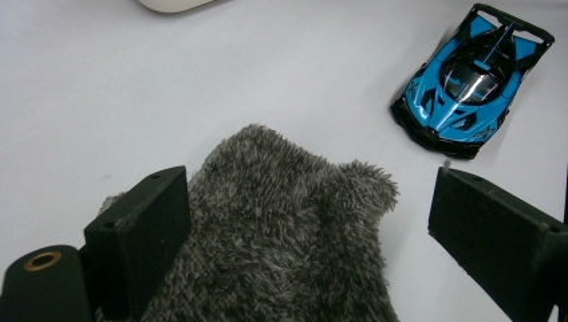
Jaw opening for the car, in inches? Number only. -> 2.6
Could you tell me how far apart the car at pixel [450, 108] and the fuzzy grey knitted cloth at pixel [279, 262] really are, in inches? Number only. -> 6.2
